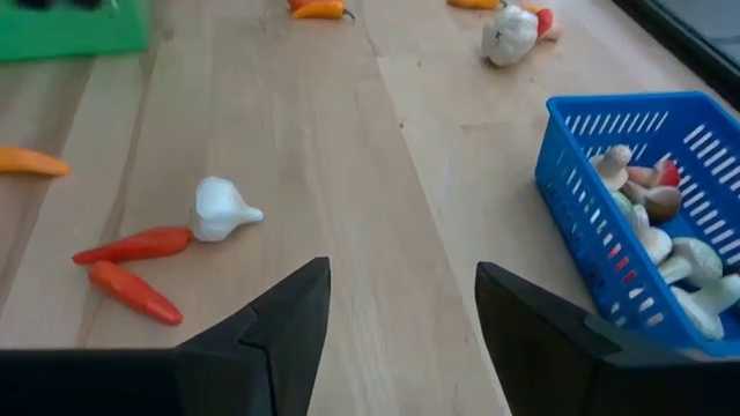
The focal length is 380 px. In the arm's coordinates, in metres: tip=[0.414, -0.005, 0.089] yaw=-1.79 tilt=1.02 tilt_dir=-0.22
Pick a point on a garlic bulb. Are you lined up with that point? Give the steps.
Garlic bulb: at (224, 212)
Going straight down, the gripper lands at: (392, 365)
Gap right in the image ≈ -0.092 m
Gap up in the image ≈ 0.071 m
Image right, in the arm's axes = (cos(yaw), sin(yaw)) = (cos(-1.79), sin(-1.79)) = (-0.217, -0.976)
Image up, in the arm's axes = (-sin(yaw), cos(yaw)) = (0.976, -0.217)
Move = gap right × image right + gap up × image up = -0.092 × (-0.217, -0.976) + 0.071 × (0.976, -0.217) = (0.089, 0.074) m
New position = tip + move = (0.414, -0.005) + (0.089, 0.074) = (0.503, 0.069) m
Length of the move = √(0.089² + 0.074²) = 0.116 m
Lined up (within 0.02 m)? 0.116 ≥ 0.02, so no
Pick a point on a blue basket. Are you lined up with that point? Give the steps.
Blue basket: at (674, 125)
Going straight down, the gripper lands at: (392, 365)
Gap right in the image ≈ 0.189 m
Gap up in the image ≈ 0.144 m
Image right, in the arm's axes = (cos(yaw), sin(yaw)) = (cos(-1.79), sin(-1.79)) = (-0.217, -0.976)
Image up, in the arm's axes = (-sin(yaw), cos(yaw)) = (0.976, -0.217)
Move = gap right × image right + gap up × image up = 0.189 × (-0.217, -0.976) + 0.144 × (0.976, -0.217) = (0.100, -0.216) m
New position = tip + move = (0.414, -0.005) + (0.100, -0.216) = (0.514, -0.221) m
Length of the move = √(0.100² + (-0.216)²) = 0.238 m
Lined up (within 0.02 m)? 0.238 ≥ 0.02, so no
